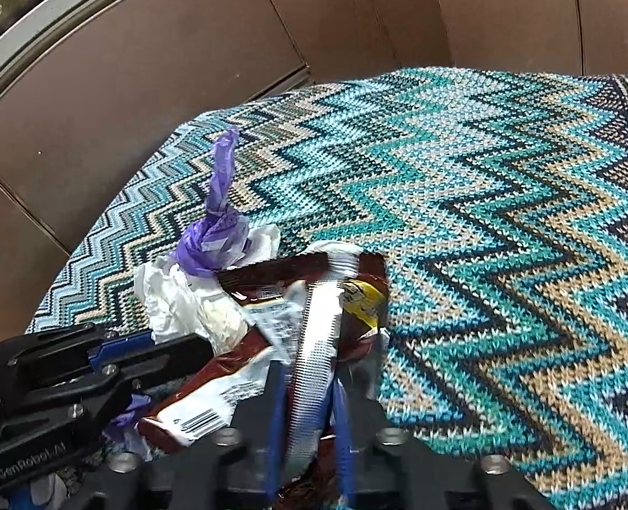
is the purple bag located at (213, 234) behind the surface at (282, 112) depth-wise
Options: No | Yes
No
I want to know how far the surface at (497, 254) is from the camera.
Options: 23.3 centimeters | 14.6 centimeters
14.6 centimeters
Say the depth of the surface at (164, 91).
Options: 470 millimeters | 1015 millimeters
470 millimeters
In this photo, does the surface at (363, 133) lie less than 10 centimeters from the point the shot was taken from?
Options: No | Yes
No
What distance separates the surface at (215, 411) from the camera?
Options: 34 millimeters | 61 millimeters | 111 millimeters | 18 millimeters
111 millimeters
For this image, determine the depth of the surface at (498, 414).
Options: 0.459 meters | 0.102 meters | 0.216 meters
0.102 meters
